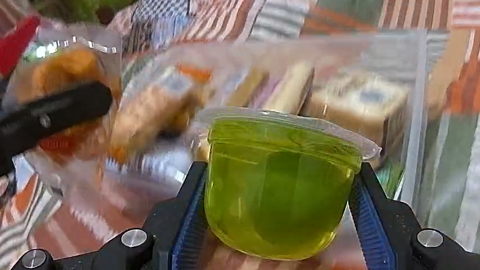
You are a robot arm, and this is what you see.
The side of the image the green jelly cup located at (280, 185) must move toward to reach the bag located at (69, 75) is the left.
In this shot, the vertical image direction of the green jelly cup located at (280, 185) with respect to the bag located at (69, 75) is down.
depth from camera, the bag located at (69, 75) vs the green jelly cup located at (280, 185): farther
